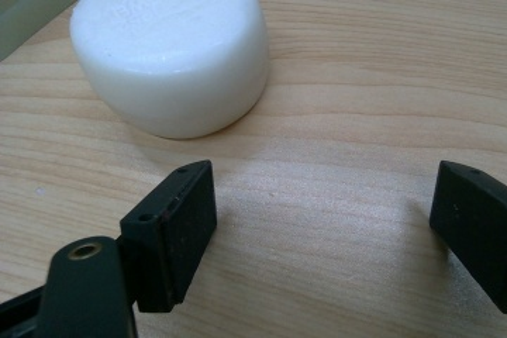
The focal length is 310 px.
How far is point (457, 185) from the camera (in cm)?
8.0
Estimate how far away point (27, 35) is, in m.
0.146
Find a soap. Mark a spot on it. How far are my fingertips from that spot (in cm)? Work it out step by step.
Where the fingertips would meet: at (322, 186), depth ≈ 11.2 cm
Soap: at (169, 64), depth ≈ 9.1 cm
Forward = object depth - fingertip depth = 9.1 - 11.2 = -2.1 cm
Right of the fingertips ≈ -4.7 cm
Down from the fingertips ≈ -3.8 cm
Total distance = sqrt(forward^2 + right^2 + down^2) = sqrt((-2.1)^2 + (-4.7)^2 + (-3.8)^2) = 6.4 cm
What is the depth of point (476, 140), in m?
0.121
